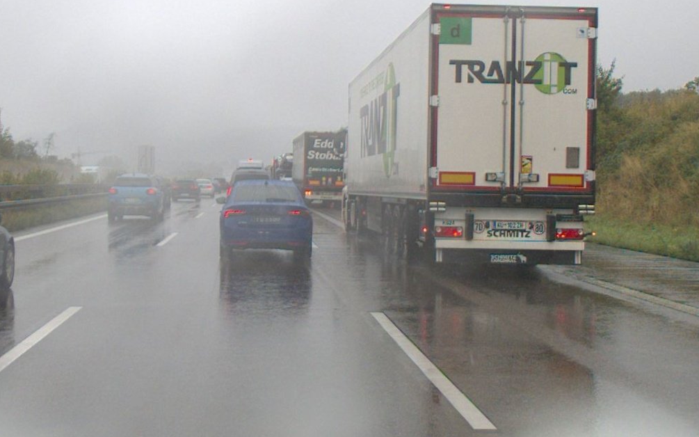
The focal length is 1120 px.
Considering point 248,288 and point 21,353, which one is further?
point 248,288

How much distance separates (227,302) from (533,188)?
19.8 feet

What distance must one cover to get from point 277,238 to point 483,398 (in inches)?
486

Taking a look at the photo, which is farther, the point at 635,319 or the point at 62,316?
the point at 635,319

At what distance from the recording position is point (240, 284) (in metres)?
20.2

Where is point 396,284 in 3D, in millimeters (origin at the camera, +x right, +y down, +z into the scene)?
(695, 960, 17155)

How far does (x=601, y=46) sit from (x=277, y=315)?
7232mm

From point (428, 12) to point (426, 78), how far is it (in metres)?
1.00

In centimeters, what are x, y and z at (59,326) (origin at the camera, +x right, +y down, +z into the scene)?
(-295, 105, 1132)

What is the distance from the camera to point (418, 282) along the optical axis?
17.2m

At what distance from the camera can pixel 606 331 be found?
56.3 feet

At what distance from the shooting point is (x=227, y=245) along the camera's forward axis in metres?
20.2

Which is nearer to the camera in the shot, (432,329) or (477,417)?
(477,417)

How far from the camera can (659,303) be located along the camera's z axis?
56.1 feet

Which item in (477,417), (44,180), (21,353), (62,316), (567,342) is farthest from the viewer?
(44,180)

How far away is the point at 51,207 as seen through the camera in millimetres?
39033

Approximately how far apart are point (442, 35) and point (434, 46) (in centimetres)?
22

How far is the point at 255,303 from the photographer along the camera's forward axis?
20.2 meters

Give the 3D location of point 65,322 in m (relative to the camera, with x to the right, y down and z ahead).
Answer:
(-3.04, 1.07, 11.90)

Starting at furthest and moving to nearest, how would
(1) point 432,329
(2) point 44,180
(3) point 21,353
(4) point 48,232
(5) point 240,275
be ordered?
(2) point 44,180 → (4) point 48,232 → (5) point 240,275 → (1) point 432,329 → (3) point 21,353

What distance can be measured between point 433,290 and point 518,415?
381 inches

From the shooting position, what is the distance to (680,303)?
14369mm

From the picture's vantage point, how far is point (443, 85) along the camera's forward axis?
673 inches
